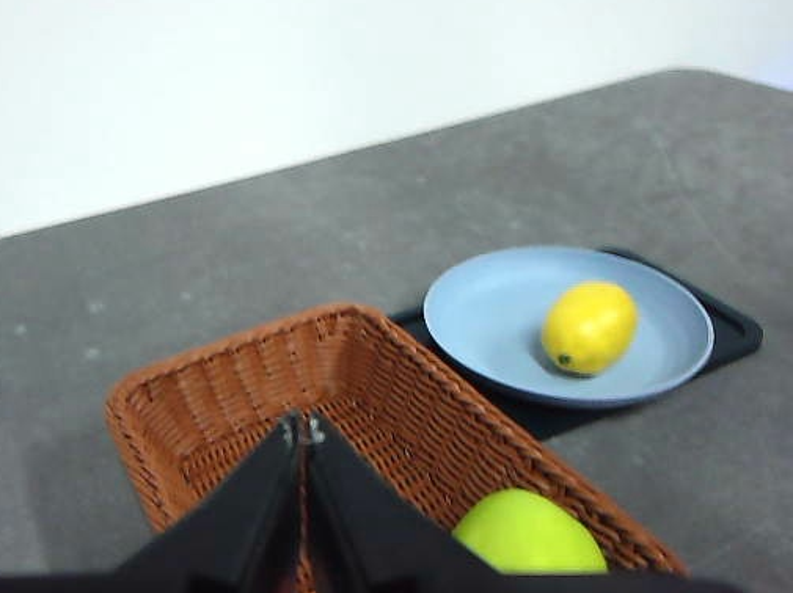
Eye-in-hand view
Prompt: Would the lemon at (589, 330) appear on the left or right if this photo were shown mirrored?
A: left
B: right
Response: A: left

Prompt: Which half, bottom or top, does the wicker basket at (187, 416) occupy after the frame is given a three-quarter turn anticlockwise?
A: bottom
B: top
Response: B: top

